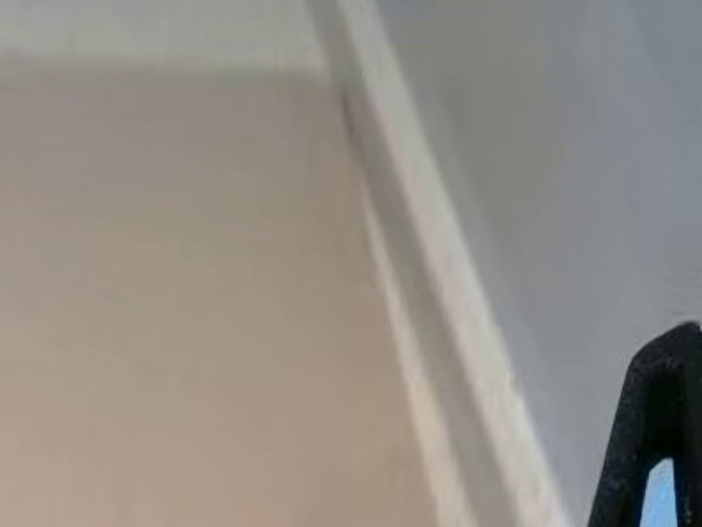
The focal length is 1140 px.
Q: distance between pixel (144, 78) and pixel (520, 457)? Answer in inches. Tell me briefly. Measured point to point, pixel (144, 78) and pixel (520, 457) are 10.0 inches apart.
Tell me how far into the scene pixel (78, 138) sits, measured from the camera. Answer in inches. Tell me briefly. Pixel (78, 138) sits 19.5 inches from the camera.
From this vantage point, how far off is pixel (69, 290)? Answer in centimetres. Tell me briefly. Measured from the camera, pixel (69, 290) is 44.0 centimetres away.
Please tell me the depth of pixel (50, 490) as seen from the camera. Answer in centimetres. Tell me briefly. Seen from the camera, pixel (50, 490) lies at a depth of 38.3 centimetres.
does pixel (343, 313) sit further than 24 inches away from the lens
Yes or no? no
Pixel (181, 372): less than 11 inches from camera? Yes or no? no
